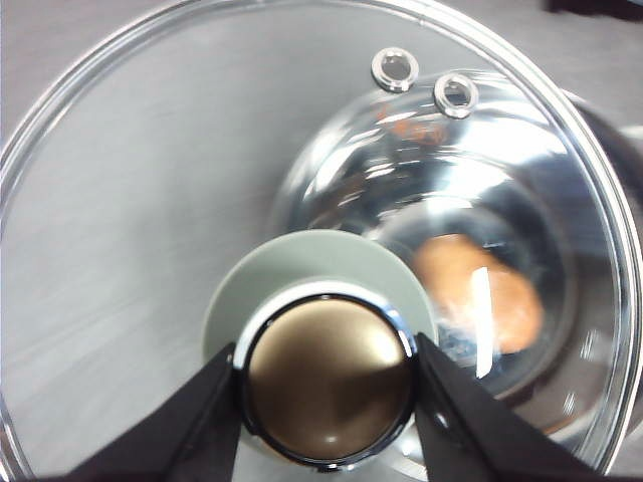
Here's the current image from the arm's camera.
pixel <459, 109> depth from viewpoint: 17.1 centimetres.
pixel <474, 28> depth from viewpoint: 16.8 centimetres.
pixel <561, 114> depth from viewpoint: 17.0 centimetres.
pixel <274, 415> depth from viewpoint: 10.3 centimetres.
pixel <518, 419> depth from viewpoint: 8.3 centimetres.
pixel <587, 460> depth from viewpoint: 16.9 centimetres.
